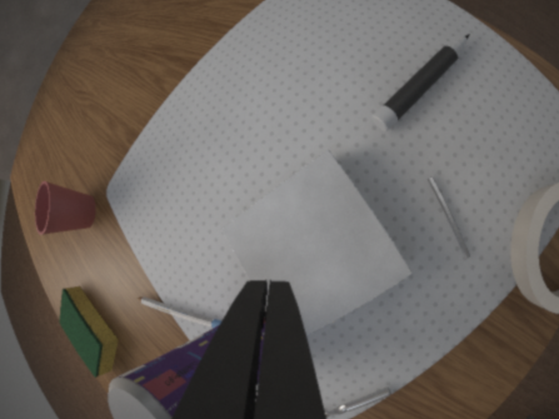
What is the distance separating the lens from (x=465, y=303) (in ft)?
0.496

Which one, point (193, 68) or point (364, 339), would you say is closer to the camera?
point (364, 339)

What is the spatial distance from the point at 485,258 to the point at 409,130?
0.369ft

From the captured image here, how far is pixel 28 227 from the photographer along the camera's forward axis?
0.420 m

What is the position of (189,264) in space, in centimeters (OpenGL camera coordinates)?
(-8.4, -5.1, -23.3)

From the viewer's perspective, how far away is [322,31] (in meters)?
0.206

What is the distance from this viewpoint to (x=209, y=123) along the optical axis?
23.8 cm

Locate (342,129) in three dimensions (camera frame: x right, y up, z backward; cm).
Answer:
(4.8, 6.2, -19.4)

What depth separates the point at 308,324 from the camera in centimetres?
16.8

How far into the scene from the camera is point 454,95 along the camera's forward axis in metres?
0.164

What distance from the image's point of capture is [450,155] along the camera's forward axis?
0.538 feet

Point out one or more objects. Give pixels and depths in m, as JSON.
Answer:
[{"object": "marker", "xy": [418, 85], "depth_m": 0.160}, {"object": "cup", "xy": [63, 209], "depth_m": 0.244}, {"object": "pencil", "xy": [180, 313], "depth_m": 0.224}, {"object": "box", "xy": [318, 243], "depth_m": 0.170}, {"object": "sponge", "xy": [88, 330], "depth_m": 0.249}]

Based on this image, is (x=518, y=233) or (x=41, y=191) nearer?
(x=518, y=233)

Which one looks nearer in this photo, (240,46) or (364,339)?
(364,339)

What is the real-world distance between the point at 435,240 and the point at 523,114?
138mm

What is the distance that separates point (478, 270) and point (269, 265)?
0.508 ft

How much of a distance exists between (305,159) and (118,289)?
267mm

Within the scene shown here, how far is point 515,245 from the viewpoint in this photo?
0.440 feet
